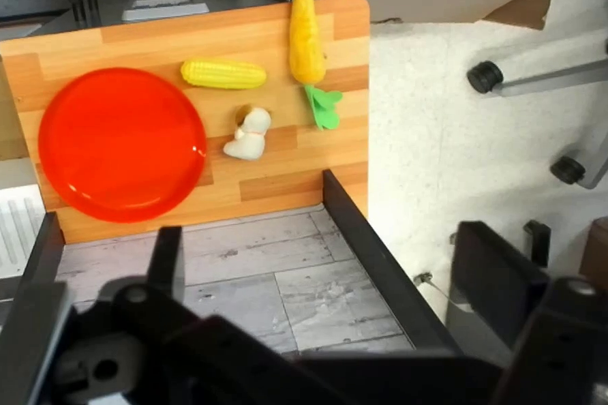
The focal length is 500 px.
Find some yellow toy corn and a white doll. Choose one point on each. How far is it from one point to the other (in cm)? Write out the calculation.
Yellow toy corn: at (223, 74), depth ≈ 52.7 cm
White doll: at (249, 144), depth ≈ 56.2 cm
Difference across the image ≈ 7.5 cm
Depth difference = 56.2 - 52.7 = 3.5 cm
Distance = √(difference across the image² + depth difference²) = √(7.5² + 3.5²) = 8.3 cm
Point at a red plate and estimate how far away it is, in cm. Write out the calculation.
Position in the image: (123, 145)
Edge pixels: (37, 145), (206, 145)
Size in the image = 206 - 37 = 169 px
Real size ≈ 18.8 cm
Distance = focal length · real size / size in the image = 500 · 18.8 / 169 = 55.6 cm
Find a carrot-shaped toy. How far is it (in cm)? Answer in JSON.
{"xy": [306, 42], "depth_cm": 51.5}
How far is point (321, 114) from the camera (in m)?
0.57
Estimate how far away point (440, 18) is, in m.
0.85
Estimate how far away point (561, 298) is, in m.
0.12
